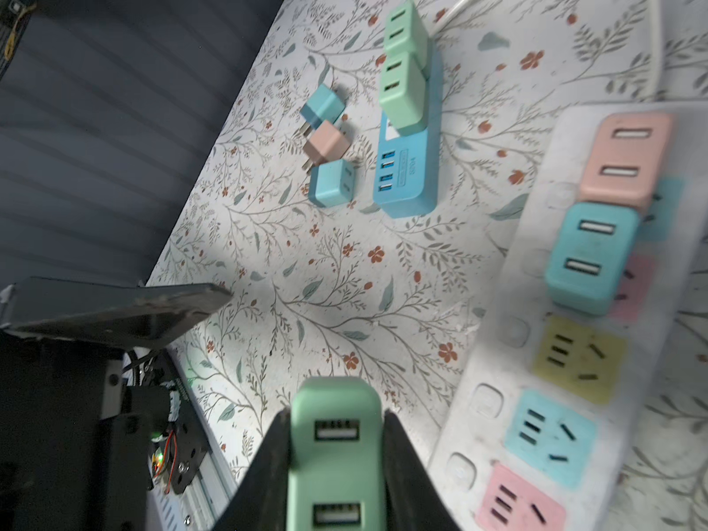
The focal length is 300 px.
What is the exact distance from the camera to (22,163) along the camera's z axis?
0.423 metres

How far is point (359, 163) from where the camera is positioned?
33.5 centimetres

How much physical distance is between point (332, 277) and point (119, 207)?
0.477m

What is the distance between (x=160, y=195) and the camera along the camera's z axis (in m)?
0.567

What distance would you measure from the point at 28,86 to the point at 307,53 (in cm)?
40.7

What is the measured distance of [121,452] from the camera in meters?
0.134

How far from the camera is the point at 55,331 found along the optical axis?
4.61 inches

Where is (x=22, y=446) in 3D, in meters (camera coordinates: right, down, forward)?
(-0.123, 0.063, 0.105)

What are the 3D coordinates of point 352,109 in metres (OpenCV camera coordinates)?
(-0.003, -0.181, 0.364)

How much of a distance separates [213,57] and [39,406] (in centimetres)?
61.9

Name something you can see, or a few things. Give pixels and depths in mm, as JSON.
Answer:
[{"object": "blue socket", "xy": [550, 437], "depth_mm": 165}, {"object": "yellow socket", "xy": [578, 354], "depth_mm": 167}, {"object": "pink socket", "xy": [522, 501], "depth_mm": 164}, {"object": "seated pink plug", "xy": [623, 156], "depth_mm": 139}]

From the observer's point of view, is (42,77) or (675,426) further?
(42,77)

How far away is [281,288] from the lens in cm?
35.4

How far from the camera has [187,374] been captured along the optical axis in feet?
1.372

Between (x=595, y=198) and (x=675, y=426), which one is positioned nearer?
(x=595, y=198)

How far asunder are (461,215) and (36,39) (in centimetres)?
61.1

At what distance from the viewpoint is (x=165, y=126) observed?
529 millimetres

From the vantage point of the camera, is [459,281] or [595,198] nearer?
[595,198]
